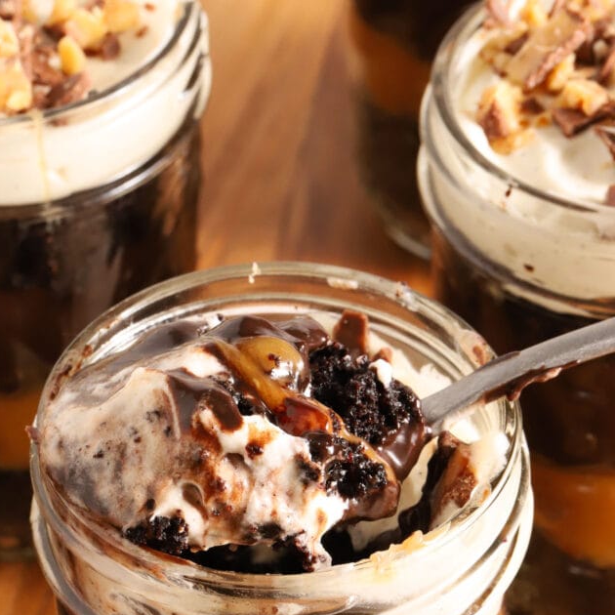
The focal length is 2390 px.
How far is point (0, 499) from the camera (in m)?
0.450
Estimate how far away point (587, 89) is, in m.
0.404
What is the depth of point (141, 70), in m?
0.413
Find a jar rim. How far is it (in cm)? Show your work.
Position in the image: (274, 274)
Edges: (34, 443), (514, 405)
Apparent size = sqrt((514 - 34)^2 + (443 - 405)^2) = 482 px
True size: about 7.2 cm
Depth = focal length * true size / apparent size = 2390 * 7.2 / 482 = 35.7 cm
